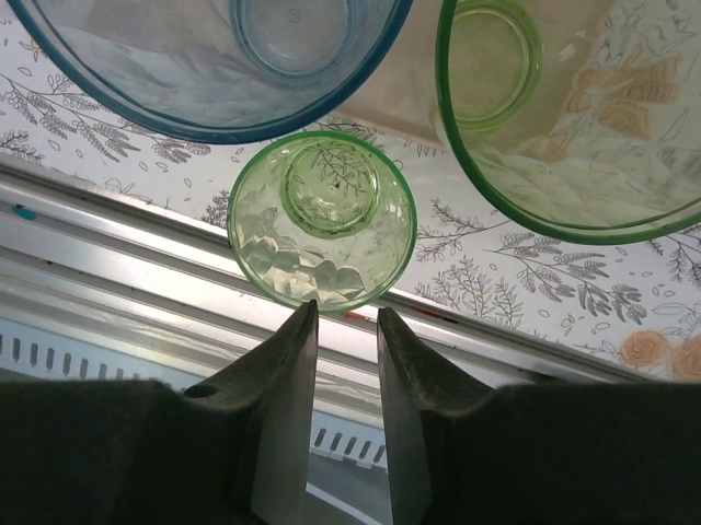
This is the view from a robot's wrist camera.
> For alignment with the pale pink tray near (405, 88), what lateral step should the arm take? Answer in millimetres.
28 millimetres right
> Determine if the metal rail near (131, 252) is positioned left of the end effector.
Yes
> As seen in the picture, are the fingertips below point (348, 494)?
No
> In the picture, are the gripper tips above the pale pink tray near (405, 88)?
No
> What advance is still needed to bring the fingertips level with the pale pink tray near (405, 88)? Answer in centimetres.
Roughly 12.4 centimetres
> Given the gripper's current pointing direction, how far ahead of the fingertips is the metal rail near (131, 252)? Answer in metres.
Roughly 0.087 metres
